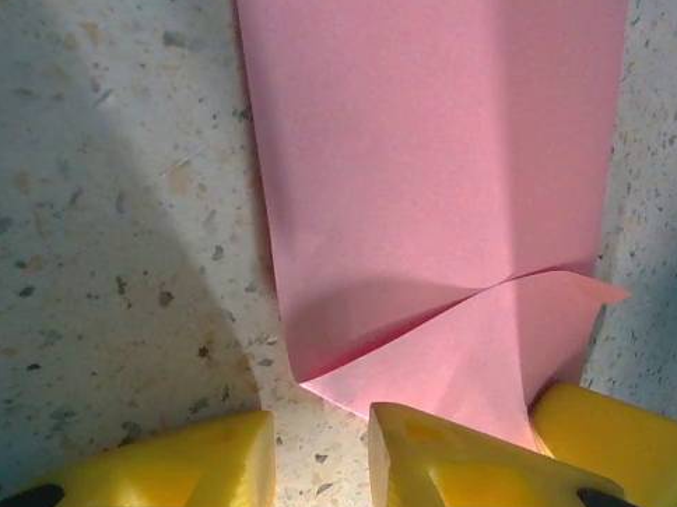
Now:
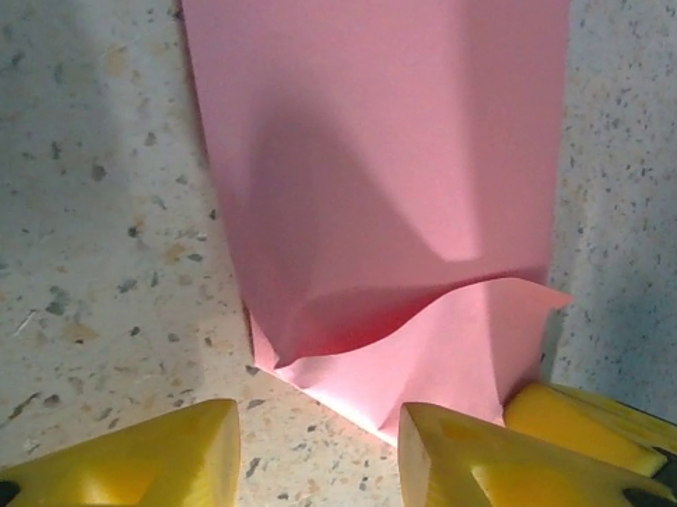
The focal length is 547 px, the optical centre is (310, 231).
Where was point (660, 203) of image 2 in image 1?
out of view
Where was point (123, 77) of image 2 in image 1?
[189, 193]
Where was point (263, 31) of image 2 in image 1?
[332, 115]
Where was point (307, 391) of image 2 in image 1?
moved
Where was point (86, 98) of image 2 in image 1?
[150, 223]
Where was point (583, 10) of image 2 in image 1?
[649, 29]
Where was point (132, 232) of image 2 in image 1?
[202, 351]
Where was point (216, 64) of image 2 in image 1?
[284, 160]
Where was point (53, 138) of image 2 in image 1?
[118, 273]
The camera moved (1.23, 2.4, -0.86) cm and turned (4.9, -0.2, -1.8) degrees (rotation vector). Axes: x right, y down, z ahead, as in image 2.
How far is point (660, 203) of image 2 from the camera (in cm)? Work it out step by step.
Match in image 1: out of view, so can't triangulate
Estimated depth ≈ 20.1 cm
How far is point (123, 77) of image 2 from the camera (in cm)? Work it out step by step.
Match in image 1: (189, 193)
Lens distortion: small
Without the rotation = (189, 193) rotated by (-4.9, 0.2, 1.8) degrees = (192, 236)
Parallax in y = 236 − 77 = 159 px
Pixels from centre = 236 − 231 = 5 px
Depth = (focal length × move down − pixels from centre × move ahead) / parallax = (547 × 2.4 − 5 × (-0.86)) / 159 = (1312.8 − (-4.3)) / 159 = 1317.1 / 159 = 8.3 cm
